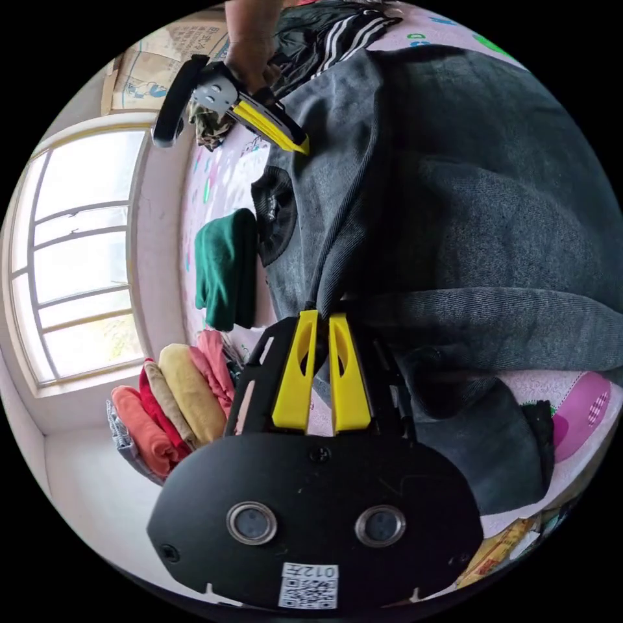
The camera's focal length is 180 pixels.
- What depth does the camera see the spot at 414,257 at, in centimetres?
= 15.8
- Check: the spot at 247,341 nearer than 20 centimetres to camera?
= no
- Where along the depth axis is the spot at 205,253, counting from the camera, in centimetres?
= 38.2
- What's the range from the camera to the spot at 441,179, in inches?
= 4.4
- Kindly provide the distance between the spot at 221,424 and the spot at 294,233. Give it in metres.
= 0.464
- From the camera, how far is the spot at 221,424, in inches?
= 14.8
